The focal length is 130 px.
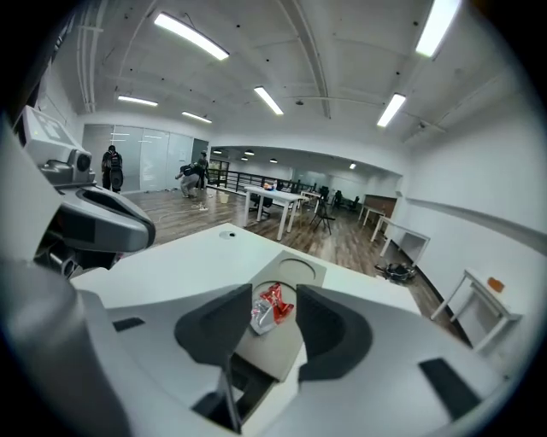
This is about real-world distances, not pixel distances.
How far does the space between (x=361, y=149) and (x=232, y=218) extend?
13.965 ft

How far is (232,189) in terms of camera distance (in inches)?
220.94

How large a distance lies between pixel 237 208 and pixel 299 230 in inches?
71.19

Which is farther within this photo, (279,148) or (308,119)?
(279,148)

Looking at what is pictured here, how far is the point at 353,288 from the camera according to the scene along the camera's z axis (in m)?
0.309

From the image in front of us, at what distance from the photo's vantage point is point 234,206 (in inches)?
140.96

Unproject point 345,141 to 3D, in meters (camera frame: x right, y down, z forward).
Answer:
(2.254, -2.556, 3.399)

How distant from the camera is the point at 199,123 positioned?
14.206 feet

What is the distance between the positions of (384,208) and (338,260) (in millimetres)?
4131

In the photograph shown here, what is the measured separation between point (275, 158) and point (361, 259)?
5.023 m

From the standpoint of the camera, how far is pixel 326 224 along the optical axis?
366.6cm

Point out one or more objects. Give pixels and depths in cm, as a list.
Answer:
- packet (272, 309): 14.7 cm

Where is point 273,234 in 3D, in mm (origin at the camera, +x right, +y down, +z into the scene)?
(-10, 232, 2369)

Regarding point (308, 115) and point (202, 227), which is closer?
point (202, 227)

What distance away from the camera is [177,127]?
3.679 metres

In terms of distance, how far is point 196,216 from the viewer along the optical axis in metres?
2.445

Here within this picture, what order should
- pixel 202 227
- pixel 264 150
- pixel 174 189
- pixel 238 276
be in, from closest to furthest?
pixel 238 276
pixel 202 227
pixel 174 189
pixel 264 150

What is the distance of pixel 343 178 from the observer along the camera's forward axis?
5353mm
